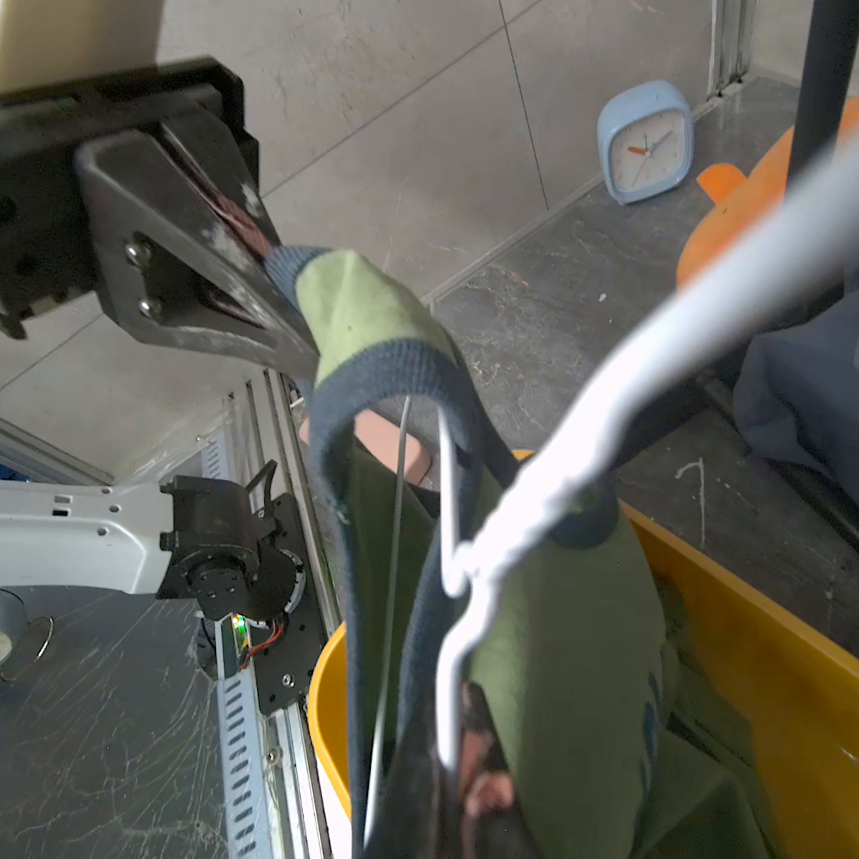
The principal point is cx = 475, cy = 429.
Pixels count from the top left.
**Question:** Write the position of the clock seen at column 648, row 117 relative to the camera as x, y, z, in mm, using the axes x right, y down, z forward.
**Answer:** [192, -296, 487]

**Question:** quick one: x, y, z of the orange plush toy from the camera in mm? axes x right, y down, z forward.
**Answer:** [248, -191, 418]

